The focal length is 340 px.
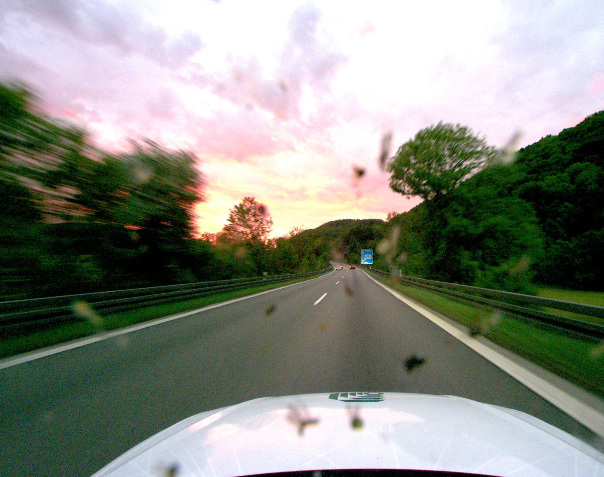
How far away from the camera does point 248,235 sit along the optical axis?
4604cm

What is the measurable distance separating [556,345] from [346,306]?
8.57 metres

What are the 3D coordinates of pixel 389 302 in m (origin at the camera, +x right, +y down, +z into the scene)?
(3.75, 2.68, 13.73)

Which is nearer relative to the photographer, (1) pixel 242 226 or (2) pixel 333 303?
(2) pixel 333 303

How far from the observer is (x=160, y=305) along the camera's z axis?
12.0 meters

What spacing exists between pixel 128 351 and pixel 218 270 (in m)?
19.6

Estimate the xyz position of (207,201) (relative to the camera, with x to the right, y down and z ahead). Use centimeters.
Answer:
(-537, -206, 2102)

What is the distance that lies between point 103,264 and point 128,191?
11.9ft

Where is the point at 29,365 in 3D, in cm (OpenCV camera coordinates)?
(-432, 205, 600)

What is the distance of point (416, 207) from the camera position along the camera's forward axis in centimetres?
4330

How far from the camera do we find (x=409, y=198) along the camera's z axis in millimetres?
39886

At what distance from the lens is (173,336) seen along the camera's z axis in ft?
26.2

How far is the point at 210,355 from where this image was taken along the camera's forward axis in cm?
596

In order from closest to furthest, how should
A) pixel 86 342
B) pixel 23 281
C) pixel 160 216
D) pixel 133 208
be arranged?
pixel 86 342 < pixel 23 281 < pixel 133 208 < pixel 160 216

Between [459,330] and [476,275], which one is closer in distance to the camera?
[459,330]

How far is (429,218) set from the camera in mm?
35465

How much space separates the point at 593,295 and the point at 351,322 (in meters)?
83.7

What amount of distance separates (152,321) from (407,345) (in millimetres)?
7573

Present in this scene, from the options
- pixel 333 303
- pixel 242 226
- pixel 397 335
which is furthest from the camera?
pixel 242 226

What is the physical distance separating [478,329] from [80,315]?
938 cm

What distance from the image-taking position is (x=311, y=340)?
685 centimetres

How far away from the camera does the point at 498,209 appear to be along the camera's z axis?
32751 millimetres

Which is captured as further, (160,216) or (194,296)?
(160,216)
